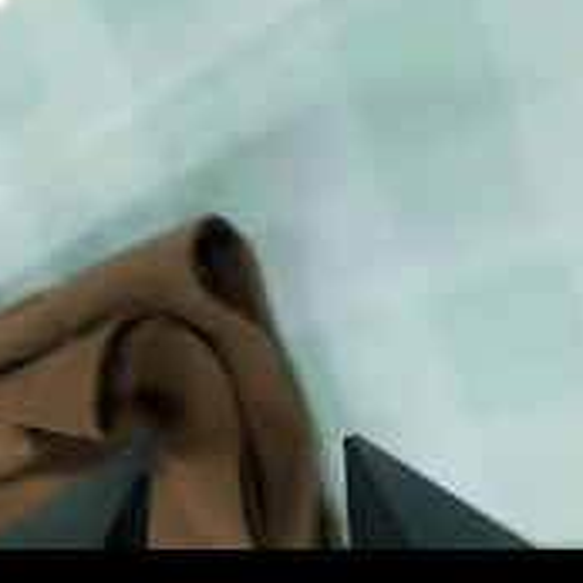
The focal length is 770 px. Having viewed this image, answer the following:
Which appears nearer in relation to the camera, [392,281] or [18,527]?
[18,527]

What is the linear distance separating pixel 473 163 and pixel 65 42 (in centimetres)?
16.6

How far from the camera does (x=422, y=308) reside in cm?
23.6

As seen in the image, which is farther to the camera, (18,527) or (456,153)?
(456,153)

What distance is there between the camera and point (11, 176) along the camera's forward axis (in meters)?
0.33

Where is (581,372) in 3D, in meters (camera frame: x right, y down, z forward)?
(0.078, 0.022, 0.215)

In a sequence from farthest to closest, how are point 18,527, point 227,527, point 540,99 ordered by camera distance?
point 227,527 > point 540,99 > point 18,527

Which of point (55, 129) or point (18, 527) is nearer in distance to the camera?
point (18, 527)

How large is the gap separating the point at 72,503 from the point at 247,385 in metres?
0.12

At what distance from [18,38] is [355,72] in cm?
15.4

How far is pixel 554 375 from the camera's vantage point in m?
0.22

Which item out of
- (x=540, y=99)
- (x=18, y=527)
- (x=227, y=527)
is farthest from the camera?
(x=227, y=527)

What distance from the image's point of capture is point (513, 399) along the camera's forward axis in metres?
0.23

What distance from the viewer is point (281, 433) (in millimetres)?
271

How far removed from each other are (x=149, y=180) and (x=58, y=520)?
0.17 m

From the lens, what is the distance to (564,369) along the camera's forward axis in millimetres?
217

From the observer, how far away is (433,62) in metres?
0.21

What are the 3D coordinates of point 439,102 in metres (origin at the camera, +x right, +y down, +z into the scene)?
(0.041, -0.052, 0.216)

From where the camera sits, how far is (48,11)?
0.958ft

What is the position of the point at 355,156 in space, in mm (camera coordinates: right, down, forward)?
(19, -40, 235)

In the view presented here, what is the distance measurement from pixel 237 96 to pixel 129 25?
0.05 meters

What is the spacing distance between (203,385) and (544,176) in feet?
0.43

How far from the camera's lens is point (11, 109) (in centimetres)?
31.8
